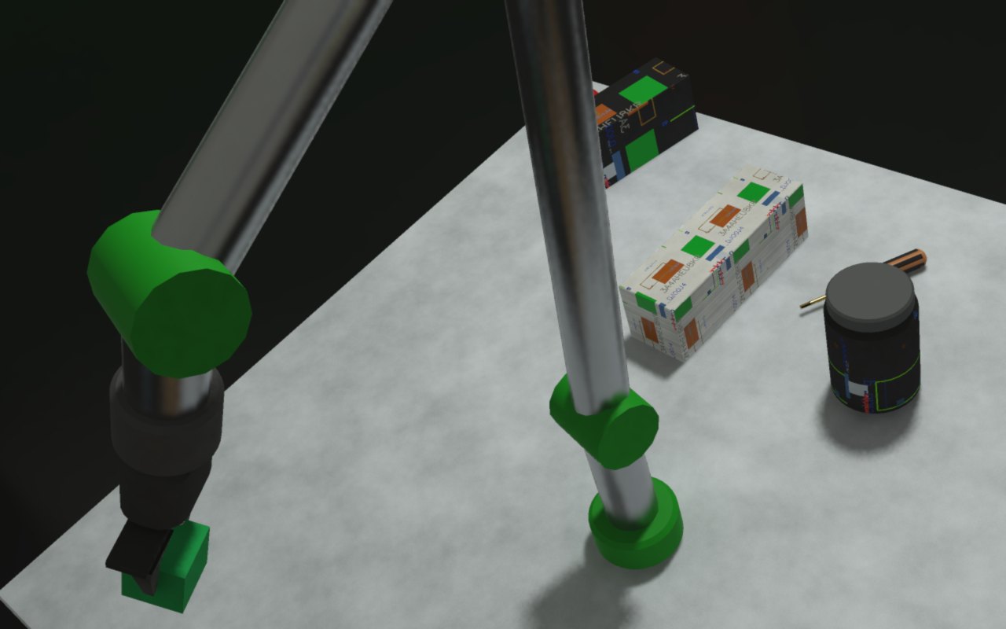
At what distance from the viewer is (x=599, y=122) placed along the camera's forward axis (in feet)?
4.27

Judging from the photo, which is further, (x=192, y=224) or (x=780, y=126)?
(x=780, y=126)

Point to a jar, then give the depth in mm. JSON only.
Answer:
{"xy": [872, 337], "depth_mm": 969}

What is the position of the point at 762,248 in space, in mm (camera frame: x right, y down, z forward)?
(245, -62, 1154)

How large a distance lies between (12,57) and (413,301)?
2501 millimetres

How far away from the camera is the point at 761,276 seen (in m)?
1.17

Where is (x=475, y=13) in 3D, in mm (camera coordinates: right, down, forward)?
(-66, -707, 2877)

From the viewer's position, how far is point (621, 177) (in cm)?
134.0

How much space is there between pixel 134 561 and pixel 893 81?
198.8 cm

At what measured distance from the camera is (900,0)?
8.156 ft

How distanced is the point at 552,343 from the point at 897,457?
1.139 feet

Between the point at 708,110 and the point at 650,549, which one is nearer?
the point at 650,549

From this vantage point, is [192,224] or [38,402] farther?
[38,402]

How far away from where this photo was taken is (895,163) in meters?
2.15

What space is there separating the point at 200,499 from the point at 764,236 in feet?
1.93

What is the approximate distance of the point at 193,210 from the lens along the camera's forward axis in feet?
1.81

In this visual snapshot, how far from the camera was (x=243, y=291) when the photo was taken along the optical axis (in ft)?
1.82

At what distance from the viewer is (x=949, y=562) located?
3.034 ft
